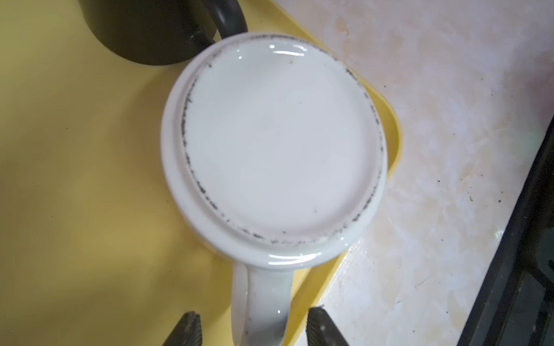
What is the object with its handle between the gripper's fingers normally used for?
It is normally used for drinking hot drinks such as coffee or tea.

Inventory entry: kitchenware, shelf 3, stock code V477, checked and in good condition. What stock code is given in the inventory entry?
The stock code is V477.

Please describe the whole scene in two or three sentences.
A white mug sits upside down on a yellow tray, with its handle between two dark gripper fingertips at the bottom edge. Part of a dark mug is visible behind it at the top left. The tray rests on a pale, mottled surface, and a black object is partly in view on the right.

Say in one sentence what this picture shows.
The picture shows an upside-down white mug on a yellow tray, with a gripper's fingertips on either side of its handle and a dark mug nearby.

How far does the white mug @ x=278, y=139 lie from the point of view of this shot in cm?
Roughly 8.9 cm.

